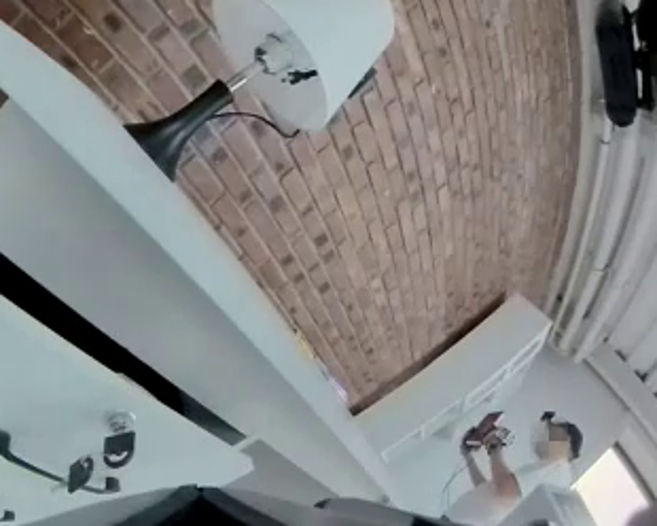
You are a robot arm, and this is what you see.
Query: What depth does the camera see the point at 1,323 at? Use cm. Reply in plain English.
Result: The z-distance from the camera to the point at 1,323 is 9.9 cm.
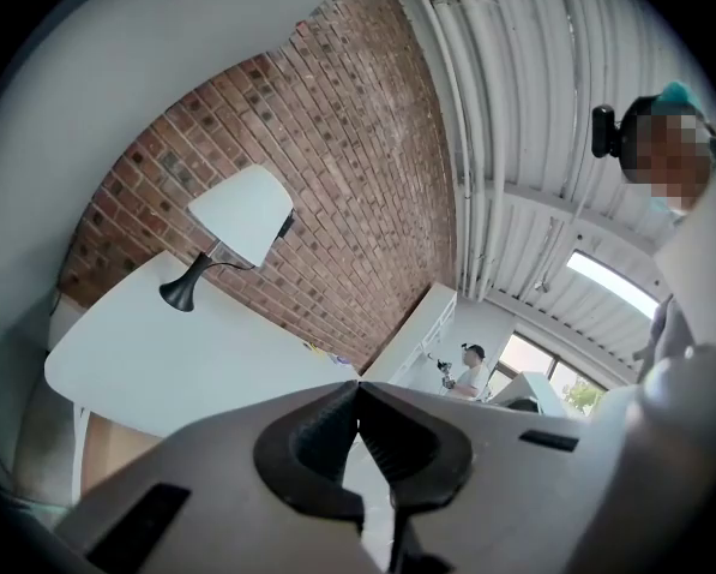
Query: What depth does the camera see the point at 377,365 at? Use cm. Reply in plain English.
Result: The z-distance from the camera to the point at 377,365 is 174.4 cm.
